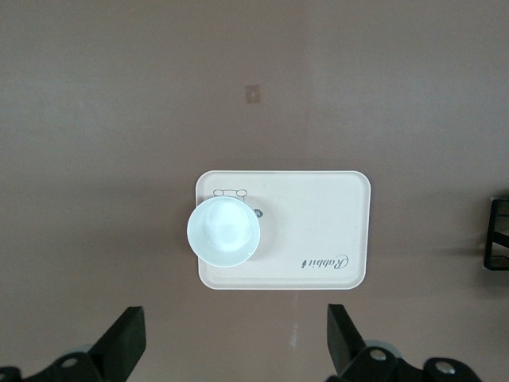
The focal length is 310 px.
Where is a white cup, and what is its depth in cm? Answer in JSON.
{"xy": [223, 231], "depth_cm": 54.5}
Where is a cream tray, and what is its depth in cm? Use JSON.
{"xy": [318, 216], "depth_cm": 55.4}
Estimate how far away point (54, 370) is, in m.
0.100
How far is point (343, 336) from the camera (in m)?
0.120
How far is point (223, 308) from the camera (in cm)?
58.6
